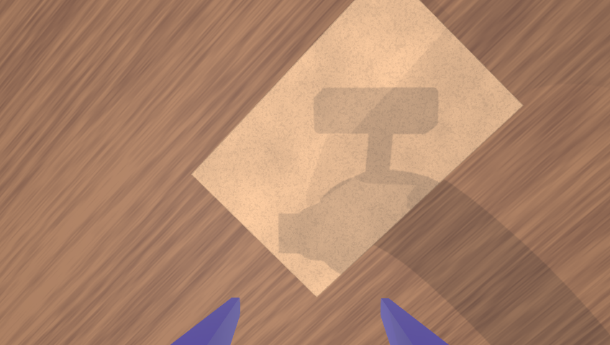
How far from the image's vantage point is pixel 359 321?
0.897ft

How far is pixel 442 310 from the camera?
0.267 m

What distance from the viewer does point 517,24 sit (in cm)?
24.1

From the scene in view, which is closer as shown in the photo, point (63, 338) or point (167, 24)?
point (167, 24)

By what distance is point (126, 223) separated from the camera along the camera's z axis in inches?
10.99

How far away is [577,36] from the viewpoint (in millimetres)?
239

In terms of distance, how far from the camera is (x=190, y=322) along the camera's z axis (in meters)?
0.284

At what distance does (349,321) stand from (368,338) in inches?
0.96

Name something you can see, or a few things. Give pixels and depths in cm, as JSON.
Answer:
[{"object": "box", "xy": [355, 136], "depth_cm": 19.6}]

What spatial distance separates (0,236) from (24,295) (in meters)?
0.063

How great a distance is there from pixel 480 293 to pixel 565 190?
114 mm

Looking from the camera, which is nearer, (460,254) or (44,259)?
(460,254)

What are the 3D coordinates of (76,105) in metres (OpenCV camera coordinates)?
(-0.211, -0.062, 0.272)

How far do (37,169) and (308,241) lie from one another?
273 mm

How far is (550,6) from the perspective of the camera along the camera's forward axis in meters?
0.238

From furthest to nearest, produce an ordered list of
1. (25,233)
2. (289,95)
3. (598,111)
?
(25,233), (598,111), (289,95)

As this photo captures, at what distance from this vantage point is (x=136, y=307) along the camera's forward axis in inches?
11.29

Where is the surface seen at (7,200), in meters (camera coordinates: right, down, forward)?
(-0.288, 0.028, 0.285)
